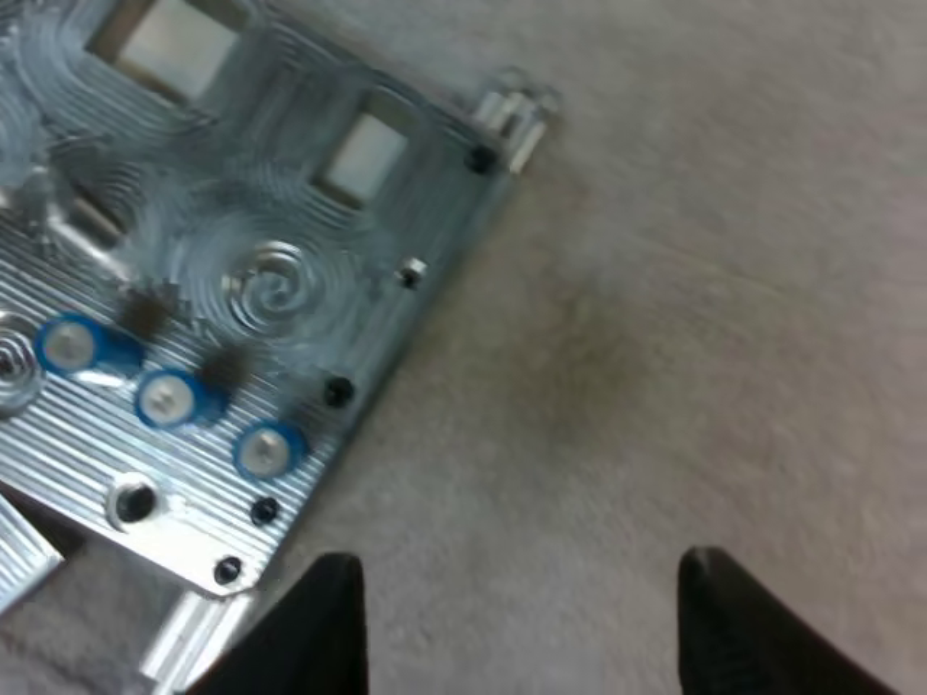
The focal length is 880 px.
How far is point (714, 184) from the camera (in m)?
0.383
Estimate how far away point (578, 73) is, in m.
0.377
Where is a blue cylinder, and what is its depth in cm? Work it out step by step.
Pixel: (76, 343)
Edge pixels: (35, 344), (143, 346)
Size in the image = √((143 − 35)² + (346 − 344)²) = 108 px
Real size ≈ 3.5 cm
Depth = focal length × real size / size in the image = 880 × 3.5 / 108 = 28.5 cm
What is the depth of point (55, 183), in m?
0.287
